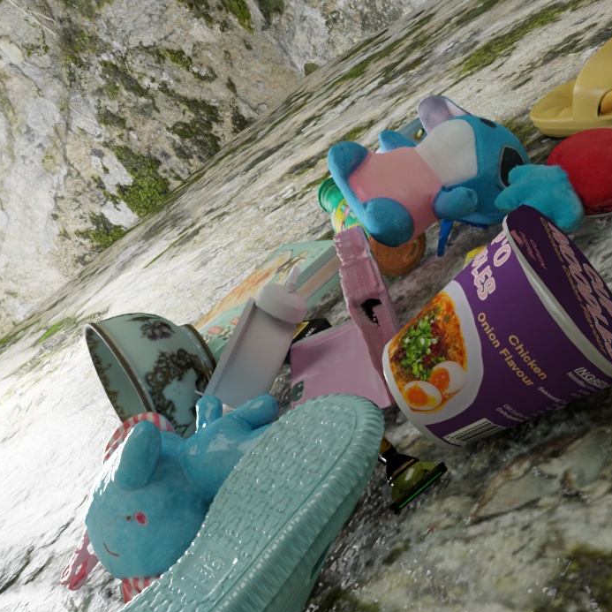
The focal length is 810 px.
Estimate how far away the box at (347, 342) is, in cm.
68.4
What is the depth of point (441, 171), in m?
0.714
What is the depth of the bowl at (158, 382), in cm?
82.2
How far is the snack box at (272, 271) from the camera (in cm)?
91.8
